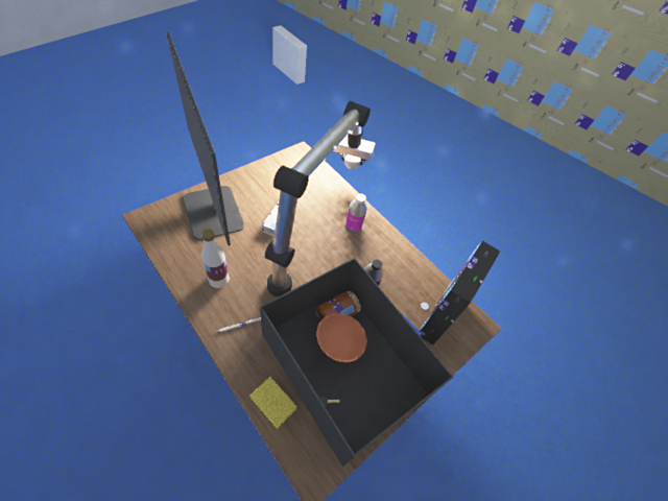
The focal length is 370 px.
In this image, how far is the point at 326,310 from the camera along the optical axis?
1054mm

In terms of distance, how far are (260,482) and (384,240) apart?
103.9cm

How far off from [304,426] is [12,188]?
7.297ft

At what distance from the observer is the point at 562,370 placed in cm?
186.4

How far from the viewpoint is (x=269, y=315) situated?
1.001 metres

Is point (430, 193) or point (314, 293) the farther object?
point (430, 193)

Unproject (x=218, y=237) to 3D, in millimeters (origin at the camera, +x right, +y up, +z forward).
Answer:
(-385, 44, 1250)

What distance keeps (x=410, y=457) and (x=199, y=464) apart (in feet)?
2.762

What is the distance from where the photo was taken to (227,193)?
1.355 m

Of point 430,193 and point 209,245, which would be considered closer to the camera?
point 209,245

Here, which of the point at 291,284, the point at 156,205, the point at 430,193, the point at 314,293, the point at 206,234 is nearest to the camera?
the point at 206,234

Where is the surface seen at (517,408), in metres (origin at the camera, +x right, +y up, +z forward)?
(0.843, -0.728, 1.723)

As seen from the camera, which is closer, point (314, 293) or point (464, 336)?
point (314, 293)

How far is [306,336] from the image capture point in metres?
1.082

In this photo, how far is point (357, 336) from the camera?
3.425 ft

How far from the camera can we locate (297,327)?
1.095 metres

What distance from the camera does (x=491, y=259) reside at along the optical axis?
98.7cm

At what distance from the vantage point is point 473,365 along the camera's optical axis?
5.968ft

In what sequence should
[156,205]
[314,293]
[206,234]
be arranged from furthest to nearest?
[156,205], [314,293], [206,234]

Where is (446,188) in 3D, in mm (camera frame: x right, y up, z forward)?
(761, 421, 2541)

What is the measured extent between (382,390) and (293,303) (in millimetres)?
339

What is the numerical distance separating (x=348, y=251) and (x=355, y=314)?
10.25 inches

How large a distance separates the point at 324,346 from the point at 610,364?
5.681 ft
